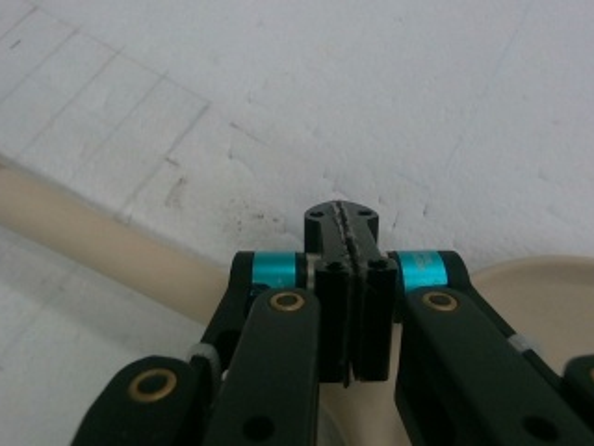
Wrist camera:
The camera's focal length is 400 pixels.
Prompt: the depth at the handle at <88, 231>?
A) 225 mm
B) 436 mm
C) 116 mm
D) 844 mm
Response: C)

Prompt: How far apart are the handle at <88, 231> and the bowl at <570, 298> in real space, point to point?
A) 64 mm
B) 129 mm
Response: B)

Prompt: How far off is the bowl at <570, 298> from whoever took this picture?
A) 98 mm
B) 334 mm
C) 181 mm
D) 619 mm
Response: A)

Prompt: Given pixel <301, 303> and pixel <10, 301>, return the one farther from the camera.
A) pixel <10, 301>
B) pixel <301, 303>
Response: A)

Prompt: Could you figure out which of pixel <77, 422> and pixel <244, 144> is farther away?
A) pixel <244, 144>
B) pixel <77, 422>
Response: A)

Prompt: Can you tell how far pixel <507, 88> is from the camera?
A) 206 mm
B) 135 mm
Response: B)

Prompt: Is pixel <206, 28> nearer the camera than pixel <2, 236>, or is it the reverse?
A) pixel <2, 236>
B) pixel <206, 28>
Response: A)

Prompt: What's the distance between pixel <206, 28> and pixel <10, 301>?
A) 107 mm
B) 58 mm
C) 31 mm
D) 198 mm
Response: A)

